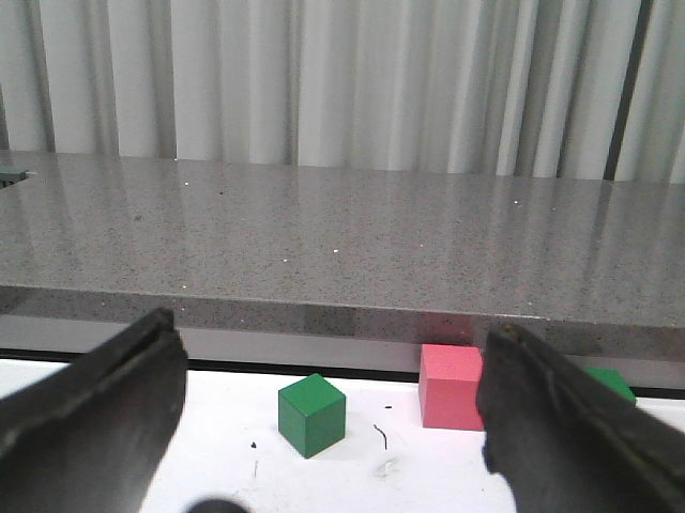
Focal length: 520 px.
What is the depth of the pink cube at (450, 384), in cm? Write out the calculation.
Actual size: about 8.2 cm
Opposite edges: (450, 345), (450, 428)
Size in the image = 428 - 345 = 83 px
Depth = focal length * actual size / size in the image = 520 * 8.2 / 83 = 51.4 cm
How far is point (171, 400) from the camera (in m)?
0.096
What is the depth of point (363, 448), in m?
0.508
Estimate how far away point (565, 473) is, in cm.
8.1
